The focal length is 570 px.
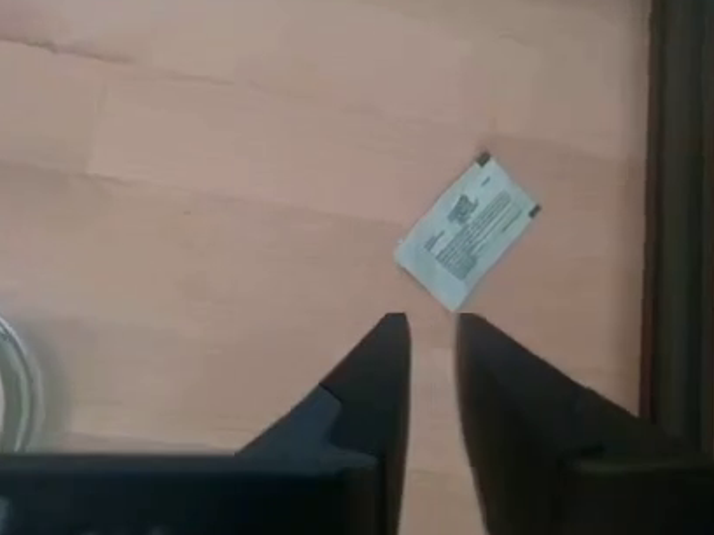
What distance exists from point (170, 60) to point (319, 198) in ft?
0.277

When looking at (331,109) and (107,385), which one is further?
(331,109)

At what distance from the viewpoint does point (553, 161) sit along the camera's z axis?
24.8 cm

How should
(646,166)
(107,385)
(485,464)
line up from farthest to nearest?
(646,166) > (107,385) > (485,464)

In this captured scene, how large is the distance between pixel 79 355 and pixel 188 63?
0.124 meters

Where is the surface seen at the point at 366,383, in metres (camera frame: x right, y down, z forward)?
(0.001, 0.015, 0.075)

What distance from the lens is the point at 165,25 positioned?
23.5 centimetres

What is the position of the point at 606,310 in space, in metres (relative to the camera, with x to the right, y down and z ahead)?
(0.108, 0.018, 0.240)

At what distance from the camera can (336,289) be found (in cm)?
22.8

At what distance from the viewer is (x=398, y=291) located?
0.757ft

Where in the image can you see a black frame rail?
[683,198]

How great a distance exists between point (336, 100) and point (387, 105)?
0.87 inches

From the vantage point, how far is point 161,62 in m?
0.233

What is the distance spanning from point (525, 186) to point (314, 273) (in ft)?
0.328

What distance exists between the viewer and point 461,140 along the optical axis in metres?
0.244

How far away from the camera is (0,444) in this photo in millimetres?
202

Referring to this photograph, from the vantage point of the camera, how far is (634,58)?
0.859ft

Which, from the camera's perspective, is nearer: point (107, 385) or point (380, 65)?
point (107, 385)
